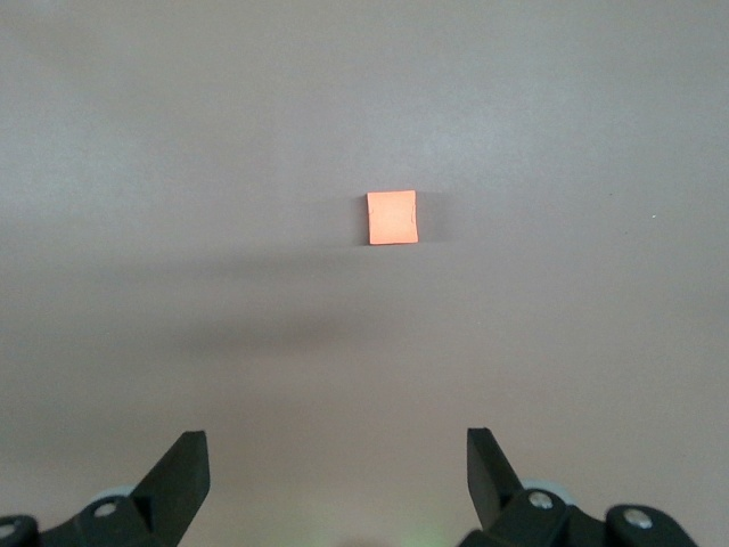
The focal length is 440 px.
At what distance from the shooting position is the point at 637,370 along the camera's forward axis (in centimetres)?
62.1

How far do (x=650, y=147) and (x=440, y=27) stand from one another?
312 mm

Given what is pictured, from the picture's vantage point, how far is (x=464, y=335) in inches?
24.47

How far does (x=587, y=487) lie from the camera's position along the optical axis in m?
0.66

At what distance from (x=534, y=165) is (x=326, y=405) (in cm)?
44.2

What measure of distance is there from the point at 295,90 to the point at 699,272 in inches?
23.41

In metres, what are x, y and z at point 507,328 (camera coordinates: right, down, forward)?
(0.196, 0.075, 0.618)

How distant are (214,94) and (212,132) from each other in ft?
0.16

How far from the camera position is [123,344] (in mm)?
642

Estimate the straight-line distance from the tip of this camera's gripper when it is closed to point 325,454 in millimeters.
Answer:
542

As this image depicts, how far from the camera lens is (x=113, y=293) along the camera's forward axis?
0.63 metres

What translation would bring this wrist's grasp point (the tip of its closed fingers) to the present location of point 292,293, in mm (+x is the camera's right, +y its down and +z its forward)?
(-95, -34, 456)

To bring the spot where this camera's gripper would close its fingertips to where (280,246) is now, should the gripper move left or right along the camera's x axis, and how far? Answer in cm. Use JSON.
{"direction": "left", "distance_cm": 10.9}

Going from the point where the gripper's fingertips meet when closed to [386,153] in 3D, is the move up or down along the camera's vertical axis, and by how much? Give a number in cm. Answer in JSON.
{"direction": "up", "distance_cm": 22.0}

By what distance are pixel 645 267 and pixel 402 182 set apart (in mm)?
349

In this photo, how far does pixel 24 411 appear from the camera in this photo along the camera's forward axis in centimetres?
66.7

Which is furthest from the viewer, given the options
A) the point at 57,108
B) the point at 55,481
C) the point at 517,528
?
the point at 55,481

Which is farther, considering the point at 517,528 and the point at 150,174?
the point at 150,174

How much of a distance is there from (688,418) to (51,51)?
3.318 feet

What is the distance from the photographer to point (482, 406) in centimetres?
63.9

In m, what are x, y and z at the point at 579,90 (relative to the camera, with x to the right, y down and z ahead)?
(0.270, -0.235, 0.557)

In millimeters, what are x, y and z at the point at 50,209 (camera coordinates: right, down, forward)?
(-442, -92, 609)

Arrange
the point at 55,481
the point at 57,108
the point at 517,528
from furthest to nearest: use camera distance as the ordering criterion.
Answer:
the point at 55,481 → the point at 57,108 → the point at 517,528

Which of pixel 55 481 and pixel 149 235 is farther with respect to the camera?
pixel 55 481

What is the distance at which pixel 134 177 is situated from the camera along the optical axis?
59.7cm

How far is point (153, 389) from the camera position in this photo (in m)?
0.65
